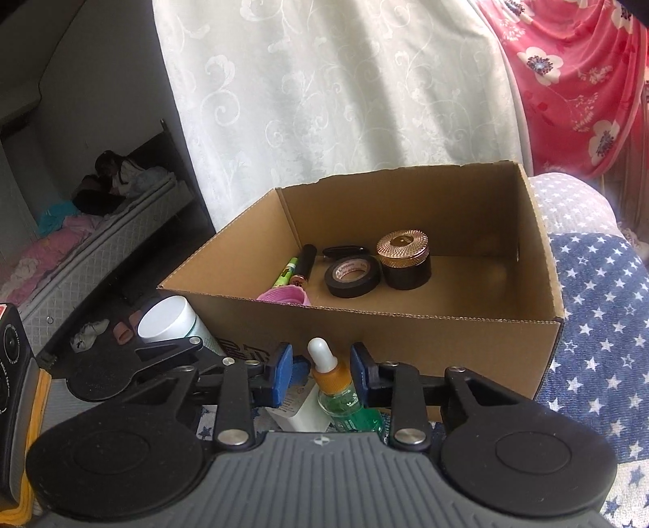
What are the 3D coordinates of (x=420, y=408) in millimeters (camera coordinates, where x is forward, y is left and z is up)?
(68, -25, -33)

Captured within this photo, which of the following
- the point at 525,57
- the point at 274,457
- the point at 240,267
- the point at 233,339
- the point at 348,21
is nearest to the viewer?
the point at 274,457

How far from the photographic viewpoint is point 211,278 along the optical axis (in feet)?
0.99

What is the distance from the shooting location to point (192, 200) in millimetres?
2162

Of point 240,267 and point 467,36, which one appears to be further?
point 467,36

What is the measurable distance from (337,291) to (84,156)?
340.2 cm

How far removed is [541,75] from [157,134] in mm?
2470

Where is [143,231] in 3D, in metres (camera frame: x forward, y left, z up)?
(1.765, 1.196, 0.306)

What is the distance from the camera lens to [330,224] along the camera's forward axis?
15.13 inches

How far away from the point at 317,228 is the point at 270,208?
0.07m

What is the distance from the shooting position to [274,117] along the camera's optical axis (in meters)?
0.57

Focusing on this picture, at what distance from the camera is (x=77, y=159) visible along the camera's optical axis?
2.29 meters

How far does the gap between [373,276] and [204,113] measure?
41.1cm

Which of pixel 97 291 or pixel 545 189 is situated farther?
pixel 97 291

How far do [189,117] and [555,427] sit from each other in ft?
1.70

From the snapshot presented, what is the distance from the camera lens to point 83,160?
2282 mm

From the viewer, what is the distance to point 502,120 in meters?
0.81

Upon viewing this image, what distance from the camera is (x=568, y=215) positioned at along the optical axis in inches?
11.94

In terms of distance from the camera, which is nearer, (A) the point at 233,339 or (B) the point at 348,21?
(A) the point at 233,339

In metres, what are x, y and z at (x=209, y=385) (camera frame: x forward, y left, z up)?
(0.086, 0.035, -0.034)

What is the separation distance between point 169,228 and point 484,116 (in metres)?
2.11

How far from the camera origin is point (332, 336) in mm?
165

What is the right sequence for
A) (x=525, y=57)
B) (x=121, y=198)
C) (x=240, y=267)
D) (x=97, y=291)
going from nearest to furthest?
(x=240, y=267)
(x=525, y=57)
(x=97, y=291)
(x=121, y=198)
